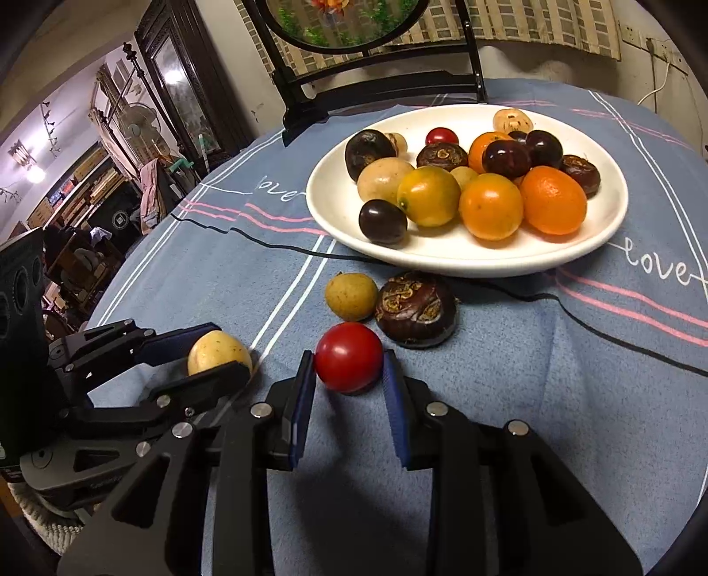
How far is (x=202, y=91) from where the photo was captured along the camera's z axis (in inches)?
40.14

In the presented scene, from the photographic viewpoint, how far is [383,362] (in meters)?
0.117

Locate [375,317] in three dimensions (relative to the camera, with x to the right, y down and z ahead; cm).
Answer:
(1.2, 1.4, 13.5)

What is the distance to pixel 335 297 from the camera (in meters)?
0.144

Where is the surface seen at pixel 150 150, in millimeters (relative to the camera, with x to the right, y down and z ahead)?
(-1676, -1159, 1595)

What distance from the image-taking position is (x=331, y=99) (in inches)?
16.23

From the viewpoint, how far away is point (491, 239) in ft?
0.444

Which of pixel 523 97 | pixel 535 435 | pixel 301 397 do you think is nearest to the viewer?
pixel 535 435

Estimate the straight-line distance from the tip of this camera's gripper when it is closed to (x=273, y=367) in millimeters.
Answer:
52

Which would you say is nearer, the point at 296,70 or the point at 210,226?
the point at 210,226

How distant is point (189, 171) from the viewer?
1.614 meters

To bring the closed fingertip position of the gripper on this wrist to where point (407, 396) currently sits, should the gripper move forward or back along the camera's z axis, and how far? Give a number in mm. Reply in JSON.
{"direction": "back", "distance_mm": 44}

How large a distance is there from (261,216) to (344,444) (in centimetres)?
22.5

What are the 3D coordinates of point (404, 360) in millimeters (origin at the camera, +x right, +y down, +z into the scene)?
(26, 34, 128)

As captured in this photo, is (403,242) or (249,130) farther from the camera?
(249,130)

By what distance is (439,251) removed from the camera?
0.154 metres

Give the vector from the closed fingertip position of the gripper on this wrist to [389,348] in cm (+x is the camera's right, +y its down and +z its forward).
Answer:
(1.8, -0.7, 0.5)

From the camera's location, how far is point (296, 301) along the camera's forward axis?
0.587 feet

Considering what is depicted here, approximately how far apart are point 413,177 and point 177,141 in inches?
81.20

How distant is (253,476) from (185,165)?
6.501 feet

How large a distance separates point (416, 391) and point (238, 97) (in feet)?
5.832

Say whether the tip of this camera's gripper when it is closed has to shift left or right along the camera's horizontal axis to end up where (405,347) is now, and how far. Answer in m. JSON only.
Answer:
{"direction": "right", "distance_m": 0.026}

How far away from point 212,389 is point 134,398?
0.463 ft

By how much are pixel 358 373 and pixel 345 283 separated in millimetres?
51

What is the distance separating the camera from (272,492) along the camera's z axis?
10.0 cm

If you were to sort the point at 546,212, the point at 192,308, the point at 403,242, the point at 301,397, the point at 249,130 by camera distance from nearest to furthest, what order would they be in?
1. the point at 301,397
2. the point at 546,212
3. the point at 403,242
4. the point at 192,308
5. the point at 249,130
